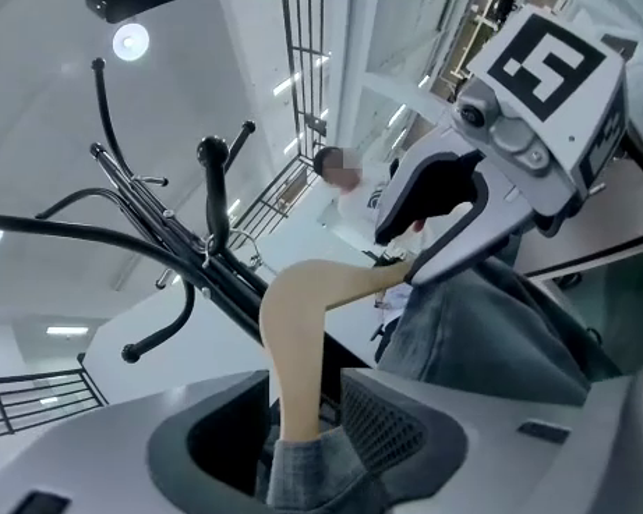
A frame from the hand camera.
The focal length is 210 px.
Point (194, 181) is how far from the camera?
4.76 m

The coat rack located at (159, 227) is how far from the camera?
0.21 m

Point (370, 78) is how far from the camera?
2.39 m

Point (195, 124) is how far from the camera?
3.74 m

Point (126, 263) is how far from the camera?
3.84 m

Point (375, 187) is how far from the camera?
1.26 m

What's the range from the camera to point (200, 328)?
2.09 m

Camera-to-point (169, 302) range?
2.19 m

